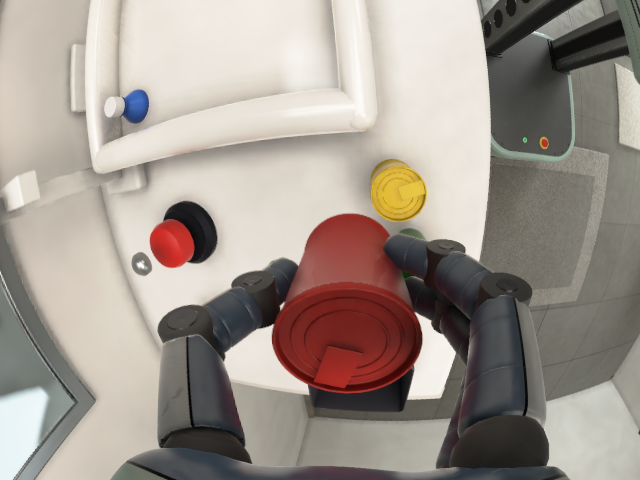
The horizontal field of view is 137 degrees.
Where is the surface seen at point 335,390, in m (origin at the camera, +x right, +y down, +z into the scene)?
(0.007, 0.064, 0.101)

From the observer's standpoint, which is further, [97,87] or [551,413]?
[551,413]

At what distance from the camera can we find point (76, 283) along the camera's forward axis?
33.5 centimetres

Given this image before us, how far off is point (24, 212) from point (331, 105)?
0.368 metres

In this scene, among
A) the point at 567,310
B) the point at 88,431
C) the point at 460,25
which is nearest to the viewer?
the point at 460,25

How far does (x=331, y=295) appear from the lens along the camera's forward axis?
87 mm

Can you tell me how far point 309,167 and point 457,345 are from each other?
0.272m

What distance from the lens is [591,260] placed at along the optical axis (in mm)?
1078

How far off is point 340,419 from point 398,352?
242.5 cm

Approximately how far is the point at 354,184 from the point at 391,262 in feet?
0.721

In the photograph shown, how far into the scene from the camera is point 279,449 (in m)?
1.278

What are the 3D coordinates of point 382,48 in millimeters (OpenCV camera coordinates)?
(71, -219, 246)

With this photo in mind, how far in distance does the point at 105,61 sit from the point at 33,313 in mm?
390

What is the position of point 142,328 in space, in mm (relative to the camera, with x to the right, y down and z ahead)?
(-404, 201, 494)

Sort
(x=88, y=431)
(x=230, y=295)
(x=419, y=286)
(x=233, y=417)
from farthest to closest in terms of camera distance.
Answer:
(x=88, y=431) → (x=419, y=286) → (x=230, y=295) → (x=233, y=417)

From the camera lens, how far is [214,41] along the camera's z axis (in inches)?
8.93

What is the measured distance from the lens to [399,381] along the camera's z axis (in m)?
0.410

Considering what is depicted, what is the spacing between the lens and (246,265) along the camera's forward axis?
389mm

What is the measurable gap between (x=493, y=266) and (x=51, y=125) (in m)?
1.707

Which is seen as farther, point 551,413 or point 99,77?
point 551,413

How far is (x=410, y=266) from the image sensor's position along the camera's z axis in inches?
4.11

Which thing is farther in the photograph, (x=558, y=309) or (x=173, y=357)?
(x=558, y=309)

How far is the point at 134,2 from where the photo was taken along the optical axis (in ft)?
0.678
